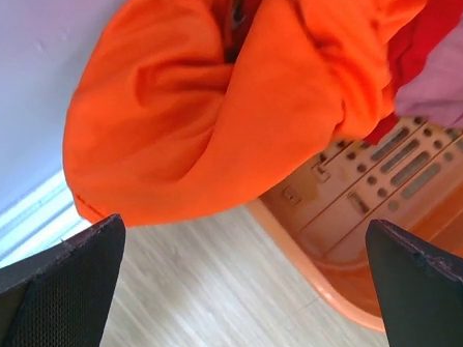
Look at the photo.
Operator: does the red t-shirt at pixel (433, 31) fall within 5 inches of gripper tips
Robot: No
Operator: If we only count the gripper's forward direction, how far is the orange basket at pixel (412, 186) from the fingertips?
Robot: 16.5 centimeters
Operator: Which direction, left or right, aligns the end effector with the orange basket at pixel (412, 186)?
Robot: Right
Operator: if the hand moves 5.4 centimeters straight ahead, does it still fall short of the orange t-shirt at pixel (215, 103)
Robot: Yes
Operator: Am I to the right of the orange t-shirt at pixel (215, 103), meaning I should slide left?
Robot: Yes
